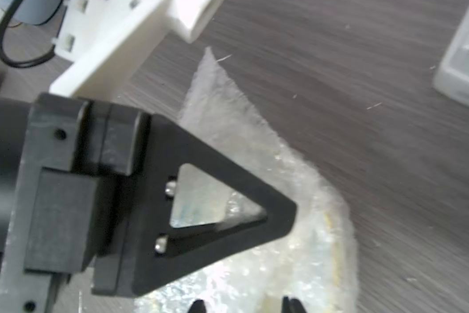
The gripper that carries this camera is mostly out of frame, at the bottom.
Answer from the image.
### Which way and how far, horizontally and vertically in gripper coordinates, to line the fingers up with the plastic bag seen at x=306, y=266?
2.6 centimetres to the right and 3.7 centimetres down

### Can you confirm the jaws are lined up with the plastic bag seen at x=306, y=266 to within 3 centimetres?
No

